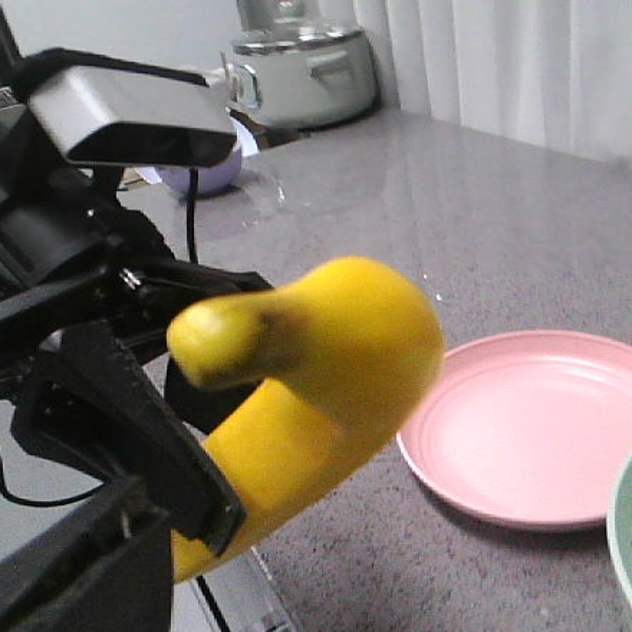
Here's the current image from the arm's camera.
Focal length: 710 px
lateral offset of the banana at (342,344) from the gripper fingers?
left by 0.013 meters
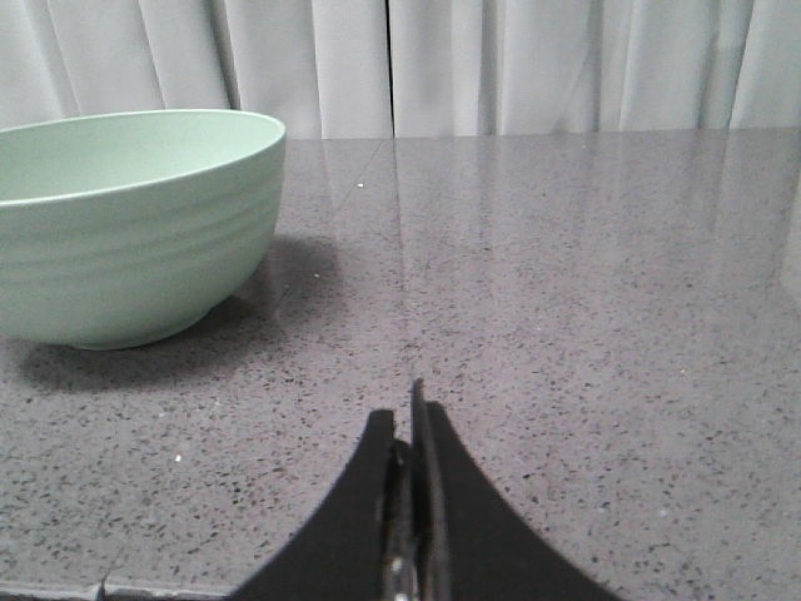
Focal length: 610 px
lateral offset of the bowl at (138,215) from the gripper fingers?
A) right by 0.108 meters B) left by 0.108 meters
B)
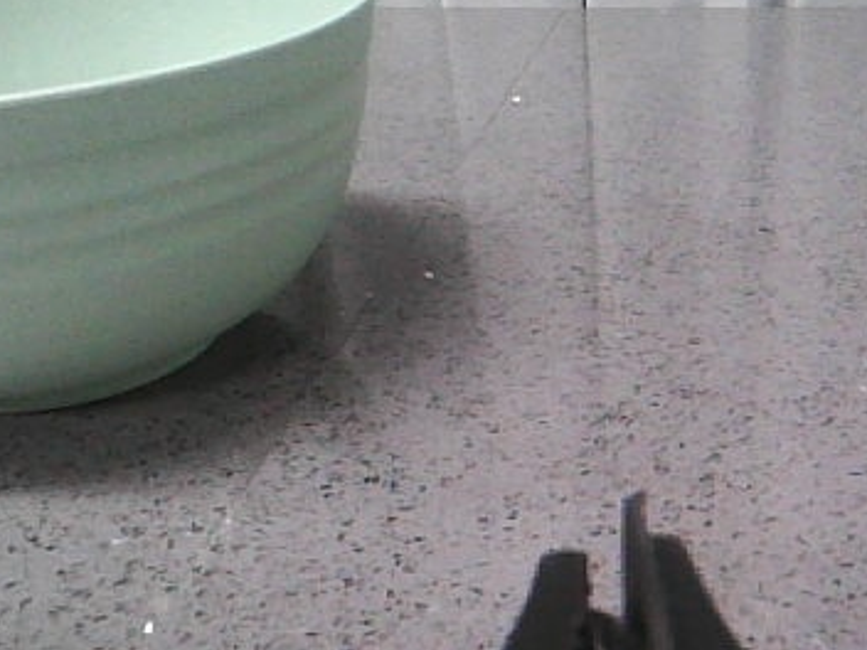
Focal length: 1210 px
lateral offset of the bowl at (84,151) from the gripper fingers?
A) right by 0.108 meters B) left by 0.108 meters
B)
